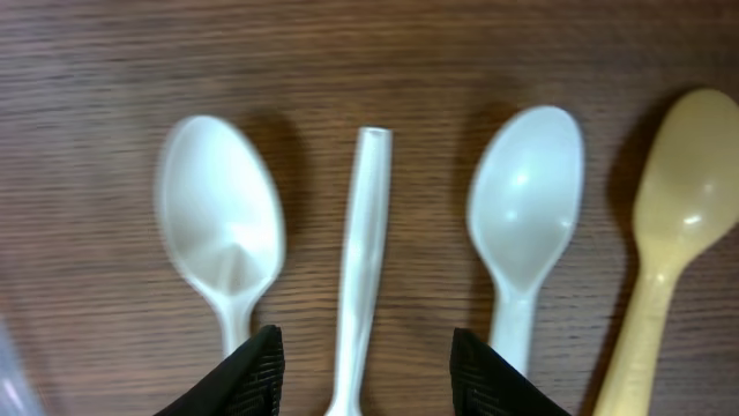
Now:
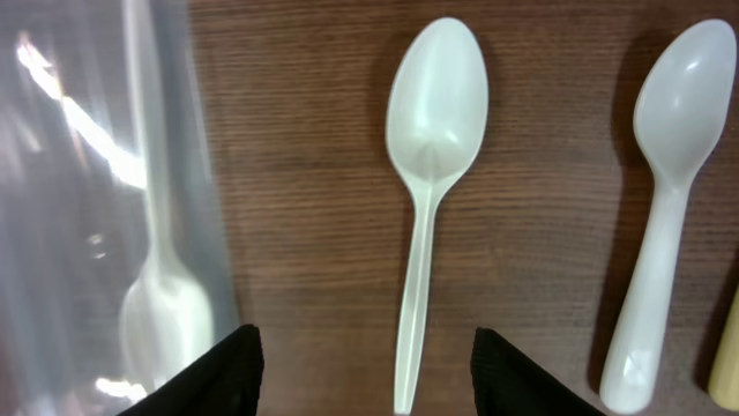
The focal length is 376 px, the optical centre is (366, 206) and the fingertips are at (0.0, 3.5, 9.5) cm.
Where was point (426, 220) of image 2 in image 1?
[233, 330]
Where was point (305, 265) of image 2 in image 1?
[119, 371]
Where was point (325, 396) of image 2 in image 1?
out of view
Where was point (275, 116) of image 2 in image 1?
[48, 215]
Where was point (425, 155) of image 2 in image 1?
[217, 265]
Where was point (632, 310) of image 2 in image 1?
out of view
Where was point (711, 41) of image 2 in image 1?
[547, 131]
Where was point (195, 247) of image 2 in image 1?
out of view
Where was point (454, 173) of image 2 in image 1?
[256, 283]
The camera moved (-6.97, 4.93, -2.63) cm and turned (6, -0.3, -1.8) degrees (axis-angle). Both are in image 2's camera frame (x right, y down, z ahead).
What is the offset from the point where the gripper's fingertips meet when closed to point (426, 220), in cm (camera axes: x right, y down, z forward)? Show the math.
Same point in image 1: (233, 330)
Lens distortion: small
With the camera's turn undone = (233, 330) rotated by (-6, 0.3, 1.8) degrees = (225, 371)
Disparity in x = 225 - 426 = -201 px
Pixels from centre = 225 - 366 = -141 px
Depth = (focal length * move right - pixels from centre * move ahead) / disparity = (376 * (-6.97) - (-141) * (-2.63)) / (-201) = (-2620.72 - 370.83) / (-201) = -2991.55 / (-201) = 14.9 cm
Right of the camera = (x - centre x) * depth / focal length = (426 - 366) * 14.9 / 376 = 2.4 cm
Down from the camera = (y - centre y) * depth / focal length = (220 - 206) * 14.9 / 376 = 0.6 cm
From the fingertips = (right, down, depth) - fingertips = (2.4, 0.6, 14.9) - (0.0, 3.5, 9.5) = (2.4, -2.9, 5.4) cm
Would the fingertips close on that exact spot? no
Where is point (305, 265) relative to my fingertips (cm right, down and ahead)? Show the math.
Same point in image 1: (119, 371)
Lens distortion: small
With the camera's turn undone = (119, 371) rotated by (-6, 0.3, 1.8) degrees = (103, 411)
Disparity in x = 103 - 305 = -202 px
Pixels from centre = 103 - 366 = -263 px
Depth = (focal length * move right - pixels from centre * move ahead) / disparity = (376 * (-6.97) - (-263) * (-2.63)) / (-202) = (-2620.72 - 691.69) / (-202) = -3312.41 / (-202) = 16.4 cm
Right of the camera = (x - centre x) * depth / focal length = (305 - 366) * 16.4 / 376 = -2.7 cm
Down from the camera = (y - centre y) * depth / focal length = (265 - 206) * 16.4 / 376 = 2.6 cm
From the fingertips = (right, down, depth) - fingertips = (-2.7, 2.6, 16.4) - (0.0, 3.5, 9.5) = (-2.7, -0.9, 6.9) cm
Would the fingertips close on that exact spot? no
